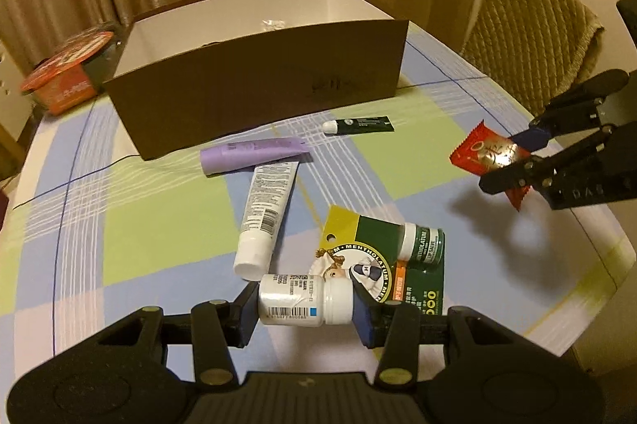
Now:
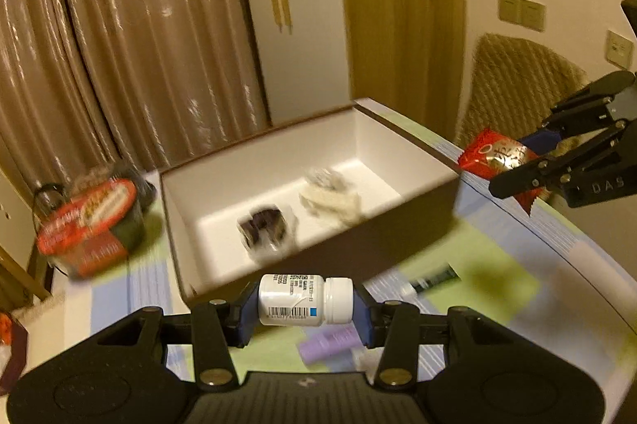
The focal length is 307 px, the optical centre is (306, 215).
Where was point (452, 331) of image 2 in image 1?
on the gripper
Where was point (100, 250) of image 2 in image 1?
[72, 88]
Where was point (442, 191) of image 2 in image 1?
[379, 32]
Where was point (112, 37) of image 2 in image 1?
out of view
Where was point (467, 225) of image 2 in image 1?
[419, 92]
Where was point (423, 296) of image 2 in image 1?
[347, 135]
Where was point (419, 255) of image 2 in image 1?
[357, 104]
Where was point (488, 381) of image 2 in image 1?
on the gripper
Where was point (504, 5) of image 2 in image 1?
out of view
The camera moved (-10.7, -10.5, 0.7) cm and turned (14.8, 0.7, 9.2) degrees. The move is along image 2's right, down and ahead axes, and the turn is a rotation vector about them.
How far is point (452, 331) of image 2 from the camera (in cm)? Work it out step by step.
Same point in image 1: it moves with the camera, so can't triangulate
Depth ≈ 8.1 cm
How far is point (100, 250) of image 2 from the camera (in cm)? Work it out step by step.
Same point in image 1: (72, 88)
Lens distortion: too large to triangulate
Depth ≈ 39.4 cm
